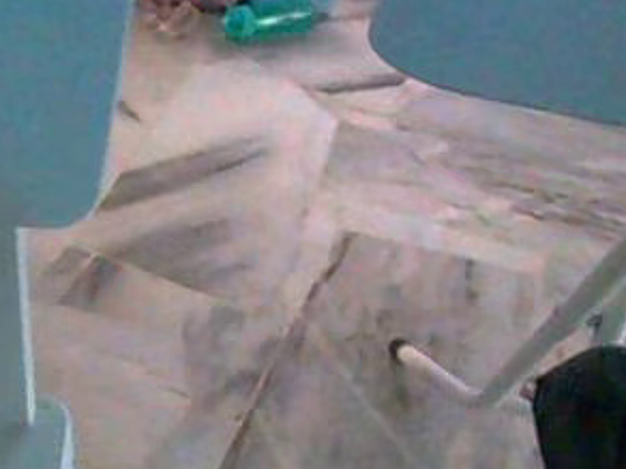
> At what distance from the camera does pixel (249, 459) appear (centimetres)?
Estimated at 99.3 cm.
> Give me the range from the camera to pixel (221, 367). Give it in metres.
Maybe 1.104 m.
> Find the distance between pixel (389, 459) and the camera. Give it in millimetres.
Looks like 1028 mm.
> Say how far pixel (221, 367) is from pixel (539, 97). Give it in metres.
It's about 0.946 m.
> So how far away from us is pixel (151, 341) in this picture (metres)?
1.119 m.
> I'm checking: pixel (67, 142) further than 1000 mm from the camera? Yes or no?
No.
